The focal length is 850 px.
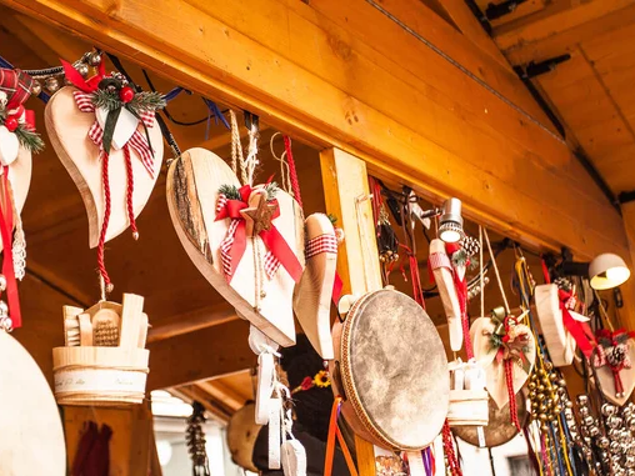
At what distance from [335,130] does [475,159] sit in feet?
2.79

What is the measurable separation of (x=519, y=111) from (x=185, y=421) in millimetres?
2086

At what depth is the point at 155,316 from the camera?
3.66 metres

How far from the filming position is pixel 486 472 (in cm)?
358

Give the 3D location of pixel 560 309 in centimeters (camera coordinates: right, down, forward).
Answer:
(82, 24, 287)

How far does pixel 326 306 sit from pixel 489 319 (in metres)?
0.94

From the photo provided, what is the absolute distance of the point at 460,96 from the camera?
281cm

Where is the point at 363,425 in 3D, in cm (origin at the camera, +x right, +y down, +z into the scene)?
(9, 38, 171)

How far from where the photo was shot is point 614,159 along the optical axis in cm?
371

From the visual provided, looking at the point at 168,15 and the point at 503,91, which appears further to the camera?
the point at 503,91

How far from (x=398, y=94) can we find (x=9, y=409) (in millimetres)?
1551

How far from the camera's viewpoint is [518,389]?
251cm

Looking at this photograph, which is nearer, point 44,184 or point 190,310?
point 44,184

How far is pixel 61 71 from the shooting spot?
4.68 feet

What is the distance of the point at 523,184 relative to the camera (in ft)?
9.88

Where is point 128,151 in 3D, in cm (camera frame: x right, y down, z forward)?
(-31, -14, 140)

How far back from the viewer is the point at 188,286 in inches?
142

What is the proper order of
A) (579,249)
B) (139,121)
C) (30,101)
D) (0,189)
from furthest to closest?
1. (579,249)
2. (30,101)
3. (139,121)
4. (0,189)

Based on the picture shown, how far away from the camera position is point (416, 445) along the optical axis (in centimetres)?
177

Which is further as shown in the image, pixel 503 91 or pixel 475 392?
pixel 503 91

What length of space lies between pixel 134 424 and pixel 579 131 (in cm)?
223

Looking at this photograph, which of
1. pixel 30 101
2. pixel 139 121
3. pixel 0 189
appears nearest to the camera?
pixel 0 189

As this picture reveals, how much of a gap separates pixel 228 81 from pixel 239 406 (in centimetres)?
303
